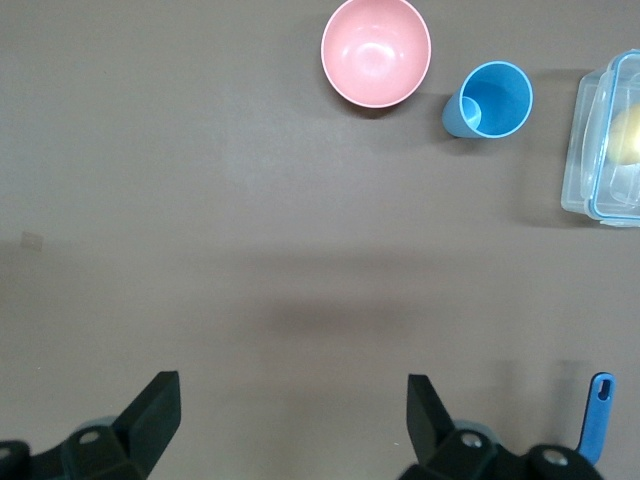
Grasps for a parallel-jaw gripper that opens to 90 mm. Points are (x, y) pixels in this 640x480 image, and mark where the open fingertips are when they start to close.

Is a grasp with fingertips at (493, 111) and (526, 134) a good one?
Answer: Yes

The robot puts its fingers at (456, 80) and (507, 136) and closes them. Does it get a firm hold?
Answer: Yes

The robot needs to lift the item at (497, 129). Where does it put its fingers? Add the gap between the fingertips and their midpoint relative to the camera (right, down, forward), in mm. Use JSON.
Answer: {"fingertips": [[470, 69], [501, 140]], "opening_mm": 90, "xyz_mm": [193, -161, 453]}

